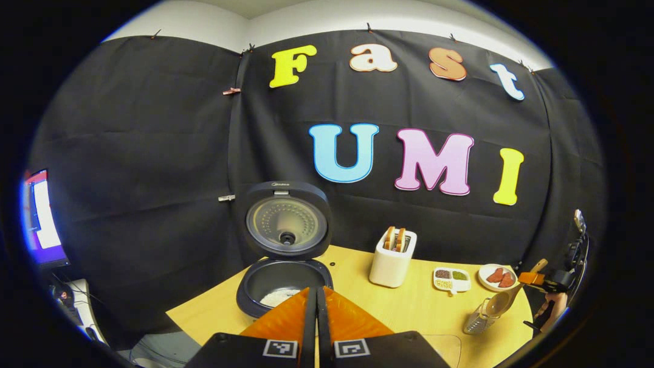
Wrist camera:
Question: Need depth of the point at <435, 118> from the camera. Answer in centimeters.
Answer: 74.4

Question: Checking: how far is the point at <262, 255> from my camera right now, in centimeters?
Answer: 49.3

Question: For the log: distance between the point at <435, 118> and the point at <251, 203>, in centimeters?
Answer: 84.1

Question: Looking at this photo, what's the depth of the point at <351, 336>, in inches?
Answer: 2.6

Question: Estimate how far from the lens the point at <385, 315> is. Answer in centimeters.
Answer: 42.5

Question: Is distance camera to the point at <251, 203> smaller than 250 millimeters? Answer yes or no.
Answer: no

